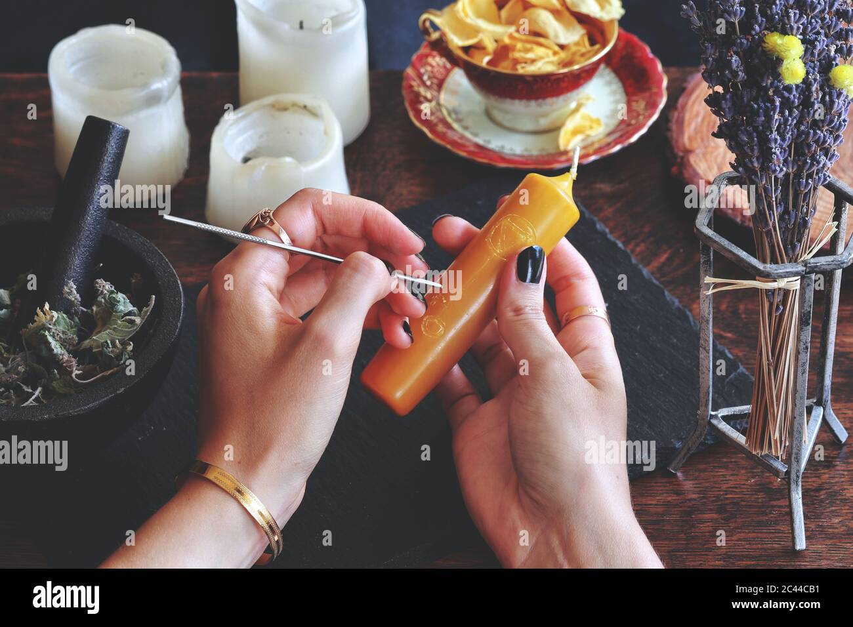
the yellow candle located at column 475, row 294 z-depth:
0.620 m.
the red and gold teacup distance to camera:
0.762 m.
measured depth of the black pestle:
0.609 m.
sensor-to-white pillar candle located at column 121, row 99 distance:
0.715 m.
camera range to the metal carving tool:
0.623 m.
